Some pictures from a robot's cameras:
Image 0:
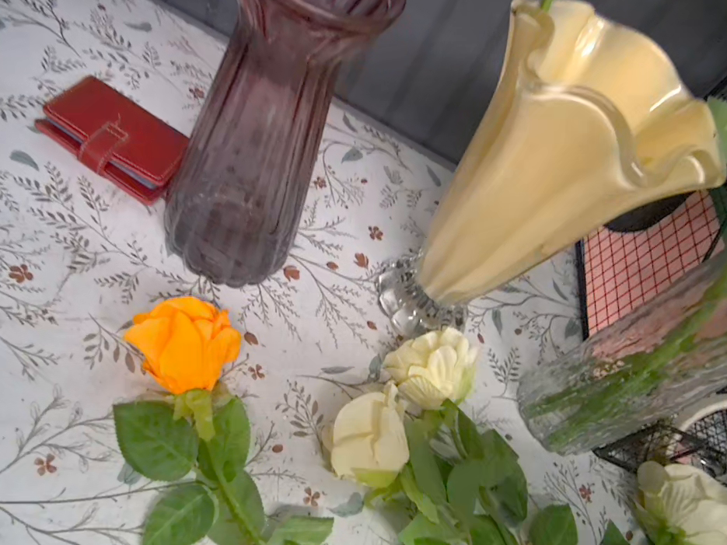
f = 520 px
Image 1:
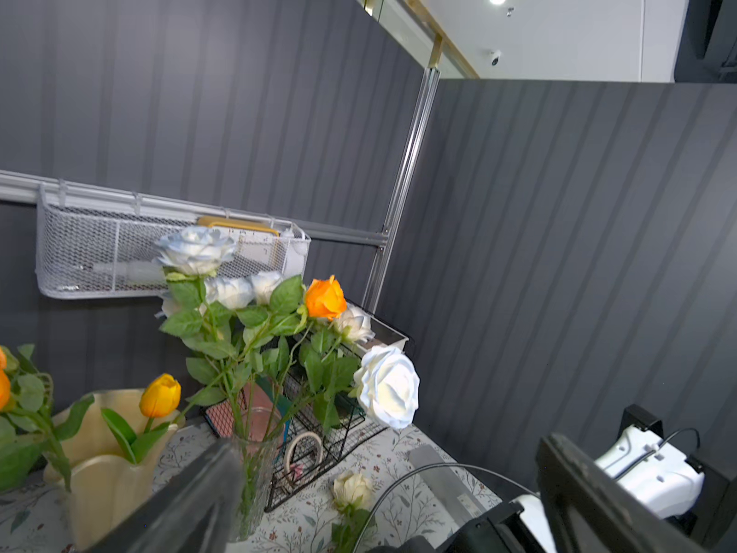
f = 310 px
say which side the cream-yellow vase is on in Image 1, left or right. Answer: left
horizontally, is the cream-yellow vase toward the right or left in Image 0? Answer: right
